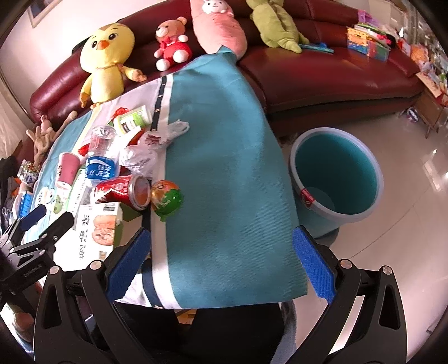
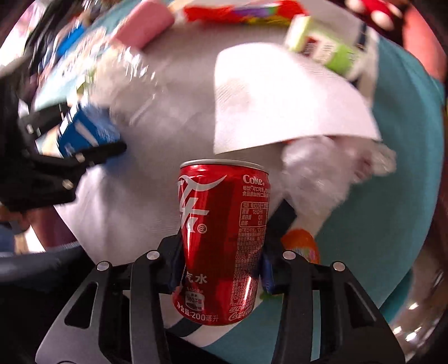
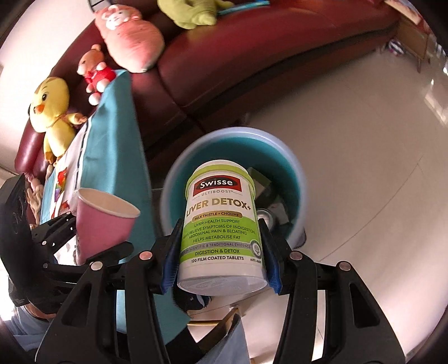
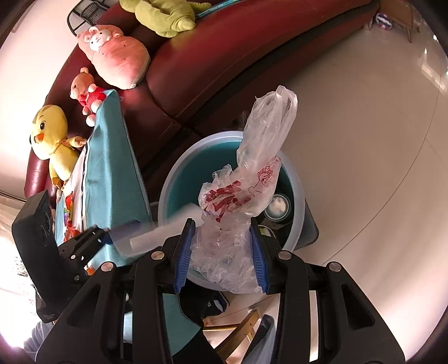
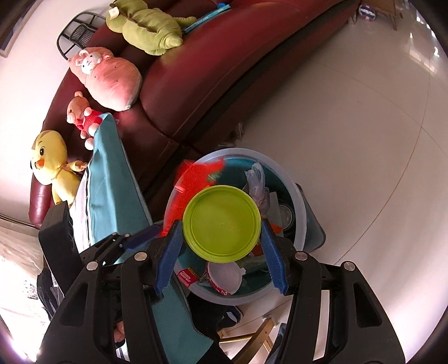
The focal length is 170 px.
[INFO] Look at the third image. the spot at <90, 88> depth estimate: 63 centimetres
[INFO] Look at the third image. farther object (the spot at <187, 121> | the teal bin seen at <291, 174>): the spot at <187, 121>
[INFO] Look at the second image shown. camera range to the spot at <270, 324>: 12 centimetres
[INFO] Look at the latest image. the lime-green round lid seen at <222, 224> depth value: 13 centimetres
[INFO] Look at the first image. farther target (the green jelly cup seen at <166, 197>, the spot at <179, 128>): the spot at <179, 128>
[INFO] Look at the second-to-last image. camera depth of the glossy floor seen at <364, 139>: 48 centimetres
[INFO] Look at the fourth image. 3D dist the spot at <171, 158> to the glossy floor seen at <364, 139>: 77 centimetres
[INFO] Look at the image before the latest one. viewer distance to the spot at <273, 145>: 10 centimetres
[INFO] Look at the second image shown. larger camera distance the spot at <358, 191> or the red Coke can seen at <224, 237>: the spot at <358, 191>
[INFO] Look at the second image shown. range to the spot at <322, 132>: 8 centimetres
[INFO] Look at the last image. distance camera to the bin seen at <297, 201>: 19 centimetres
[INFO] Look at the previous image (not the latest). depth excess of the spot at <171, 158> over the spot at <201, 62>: 23 centimetres
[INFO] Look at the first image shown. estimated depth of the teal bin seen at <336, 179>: 43 centimetres
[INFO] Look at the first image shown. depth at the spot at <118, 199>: 22 centimetres
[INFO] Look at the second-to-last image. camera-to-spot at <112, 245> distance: 23 centimetres
